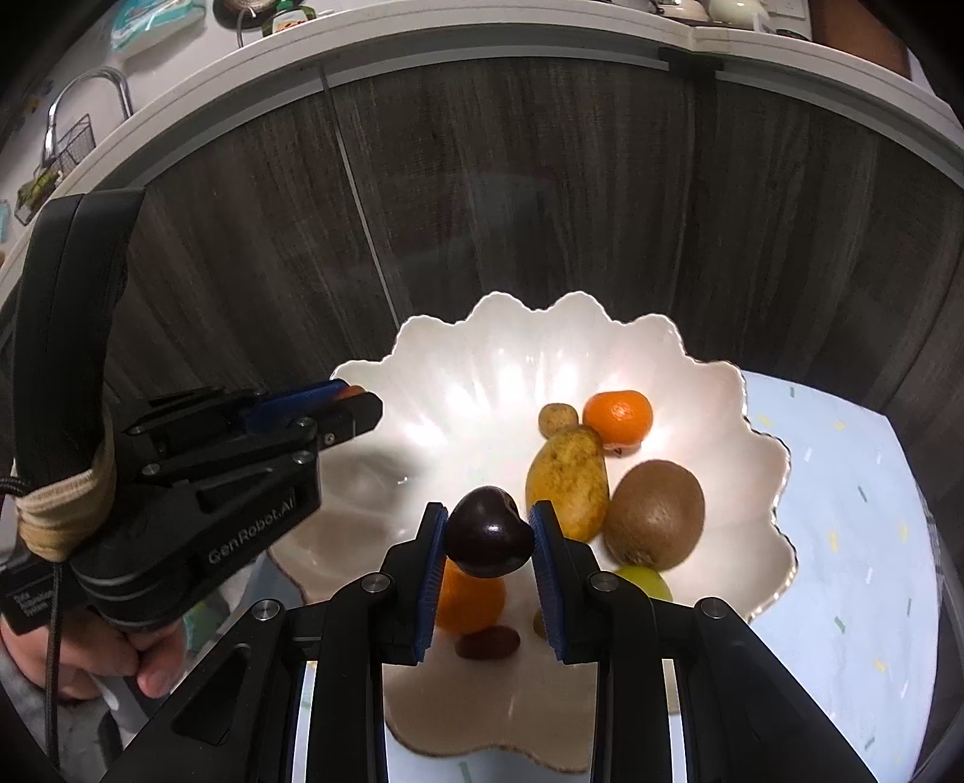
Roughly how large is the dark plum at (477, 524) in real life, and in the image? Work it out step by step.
Physical span ≈ 2.7 cm
Edges: (461, 499), (508, 572)
Apparent span = sqrt((508 - 461)^2 + (572 - 499)^2) = 87 px
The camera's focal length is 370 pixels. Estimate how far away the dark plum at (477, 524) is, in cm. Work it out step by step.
Depth = focal length * physical span / apparent span = 370 * 2.7 / 87 = 11.5 cm
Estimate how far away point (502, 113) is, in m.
0.281
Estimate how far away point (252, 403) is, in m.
0.142
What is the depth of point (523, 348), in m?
0.270
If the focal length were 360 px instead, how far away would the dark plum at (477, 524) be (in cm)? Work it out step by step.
Depth = focal length * physical span / apparent span = 360 * 2.7 / 87 = 11.2 cm
